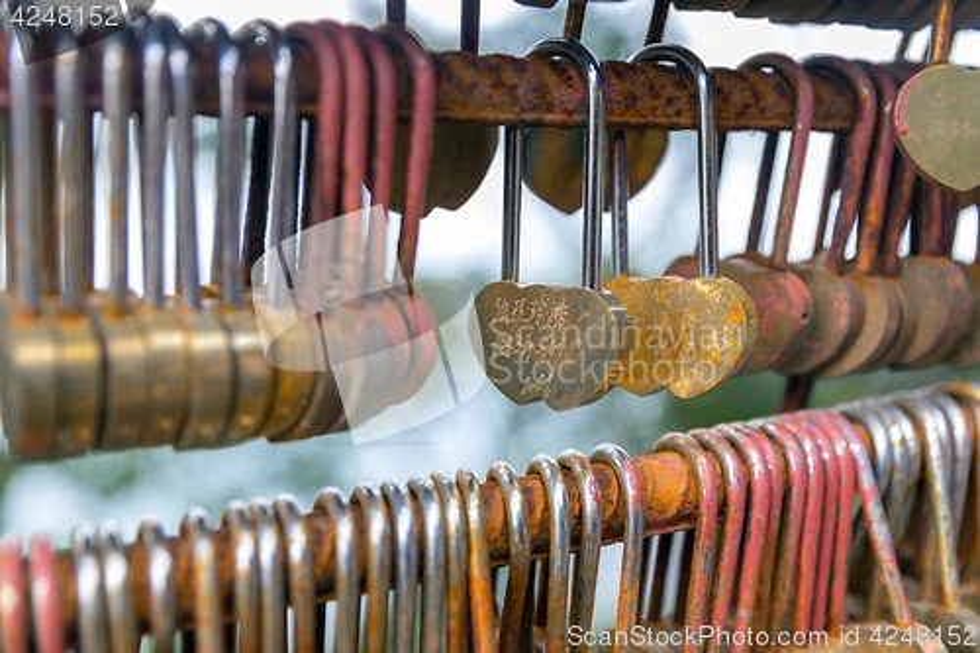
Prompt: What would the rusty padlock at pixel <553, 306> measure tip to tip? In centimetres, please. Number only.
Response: 12.3

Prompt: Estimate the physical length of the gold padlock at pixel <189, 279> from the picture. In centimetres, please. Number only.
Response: 12.1

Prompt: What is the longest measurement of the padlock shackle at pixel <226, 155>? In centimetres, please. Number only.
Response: 8.5

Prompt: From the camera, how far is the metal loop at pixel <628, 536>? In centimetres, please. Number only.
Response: 54.7

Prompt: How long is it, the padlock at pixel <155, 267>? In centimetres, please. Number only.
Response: 12.4

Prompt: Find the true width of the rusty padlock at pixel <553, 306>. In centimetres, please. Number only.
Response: 4.6

